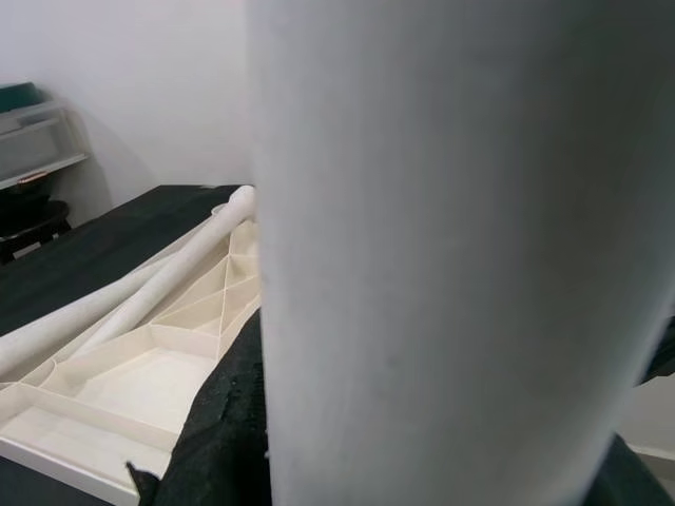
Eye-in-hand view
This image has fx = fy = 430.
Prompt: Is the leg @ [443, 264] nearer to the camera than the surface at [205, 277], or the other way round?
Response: the leg @ [443, 264]

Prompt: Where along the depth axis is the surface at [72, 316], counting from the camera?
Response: 47.7 centimeters

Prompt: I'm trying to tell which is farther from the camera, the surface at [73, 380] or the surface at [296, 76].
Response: the surface at [73, 380]

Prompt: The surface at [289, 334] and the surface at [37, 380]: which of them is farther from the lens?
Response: the surface at [37, 380]

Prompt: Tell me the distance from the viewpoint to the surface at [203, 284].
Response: 57.8 centimeters

